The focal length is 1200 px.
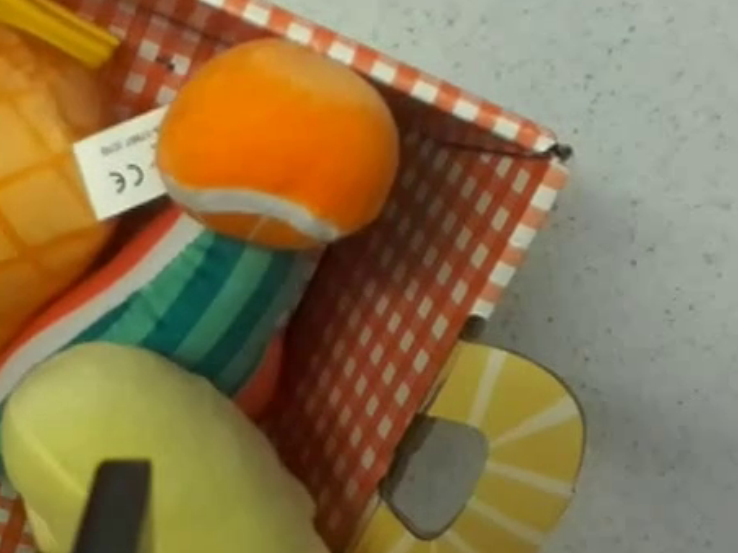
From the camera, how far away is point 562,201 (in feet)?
1.290

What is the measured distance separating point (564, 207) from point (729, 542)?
5.67 inches

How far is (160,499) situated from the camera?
0.257m

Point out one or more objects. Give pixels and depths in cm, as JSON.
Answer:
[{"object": "orange plush", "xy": [280, 137], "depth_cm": 24.6}, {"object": "banana plush toy", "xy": [231, 545], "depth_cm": 26.3}]

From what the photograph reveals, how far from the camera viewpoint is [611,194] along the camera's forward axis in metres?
0.393

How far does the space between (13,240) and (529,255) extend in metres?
0.180

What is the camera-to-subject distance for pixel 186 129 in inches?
9.83

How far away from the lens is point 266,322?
30.0cm

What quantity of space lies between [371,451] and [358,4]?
0.137 meters

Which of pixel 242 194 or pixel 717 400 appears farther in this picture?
pixel 717 400

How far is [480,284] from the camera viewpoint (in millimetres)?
298

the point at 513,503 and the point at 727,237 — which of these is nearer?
the point at 513,503

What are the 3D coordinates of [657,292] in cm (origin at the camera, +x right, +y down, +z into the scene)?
(9.3, 0.6, 40.6)

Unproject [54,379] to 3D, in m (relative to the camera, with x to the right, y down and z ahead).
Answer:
(-0.070, 0.023, 0.261)

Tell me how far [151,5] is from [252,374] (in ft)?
0.345

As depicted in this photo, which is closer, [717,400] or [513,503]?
[513,503]

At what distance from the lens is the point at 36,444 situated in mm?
254

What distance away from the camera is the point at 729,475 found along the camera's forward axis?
1.419ft
